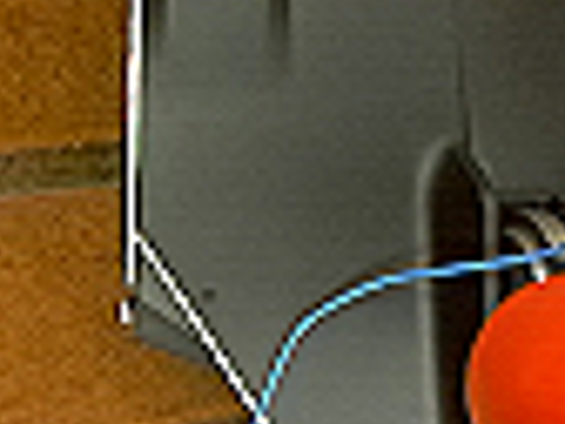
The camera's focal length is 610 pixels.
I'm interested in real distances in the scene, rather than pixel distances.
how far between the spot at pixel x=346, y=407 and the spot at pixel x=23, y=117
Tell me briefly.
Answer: ~48.9 cm
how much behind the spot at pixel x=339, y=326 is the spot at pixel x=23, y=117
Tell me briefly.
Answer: I'd say 29.6 cm.
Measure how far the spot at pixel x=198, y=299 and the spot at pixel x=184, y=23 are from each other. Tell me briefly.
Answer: Best guess: 18.4 cm.
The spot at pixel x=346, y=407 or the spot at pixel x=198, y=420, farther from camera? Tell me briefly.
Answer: The spot at pixel x=198, y=420 is farther.
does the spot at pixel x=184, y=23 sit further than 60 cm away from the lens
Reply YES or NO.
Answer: NO
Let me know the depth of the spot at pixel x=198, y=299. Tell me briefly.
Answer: The depth is 40.1 cm.
